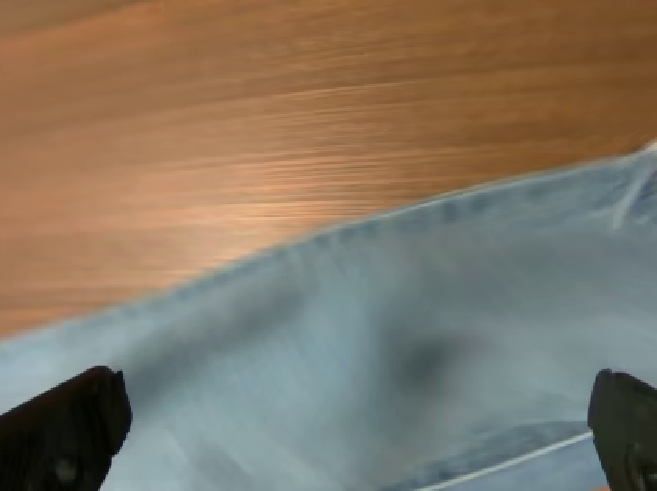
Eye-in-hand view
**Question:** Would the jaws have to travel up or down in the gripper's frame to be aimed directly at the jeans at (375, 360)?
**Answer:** down

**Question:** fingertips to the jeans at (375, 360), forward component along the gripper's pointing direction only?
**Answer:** 13.1 cm

